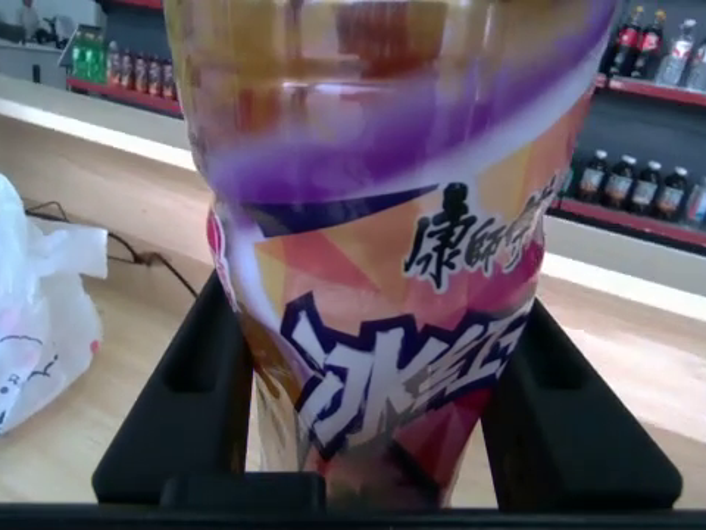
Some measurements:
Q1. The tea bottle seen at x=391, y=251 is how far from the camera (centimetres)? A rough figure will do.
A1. 6 cm.

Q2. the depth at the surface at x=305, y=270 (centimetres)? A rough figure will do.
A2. 7 cm.

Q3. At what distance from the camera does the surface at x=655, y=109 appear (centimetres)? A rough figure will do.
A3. 162 cm.

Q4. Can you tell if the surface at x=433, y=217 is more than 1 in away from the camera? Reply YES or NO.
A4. YES.

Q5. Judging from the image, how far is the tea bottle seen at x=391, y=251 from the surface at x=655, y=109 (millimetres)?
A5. 1915 mm.

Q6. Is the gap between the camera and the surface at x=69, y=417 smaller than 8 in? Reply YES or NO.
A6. NO.

